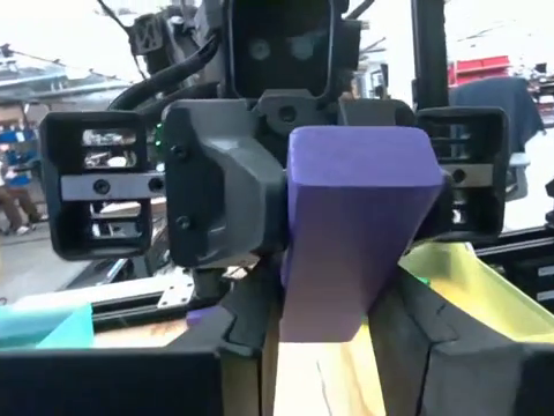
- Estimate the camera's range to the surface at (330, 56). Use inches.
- Somewhere near 6.3in.
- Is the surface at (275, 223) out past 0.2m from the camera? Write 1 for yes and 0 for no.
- 0
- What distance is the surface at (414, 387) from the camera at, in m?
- Around 0.069m.
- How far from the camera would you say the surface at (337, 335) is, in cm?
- Around 11.1cm.
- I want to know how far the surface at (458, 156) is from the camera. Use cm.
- About 16.1cm.
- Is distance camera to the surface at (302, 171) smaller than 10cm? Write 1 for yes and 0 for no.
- 1
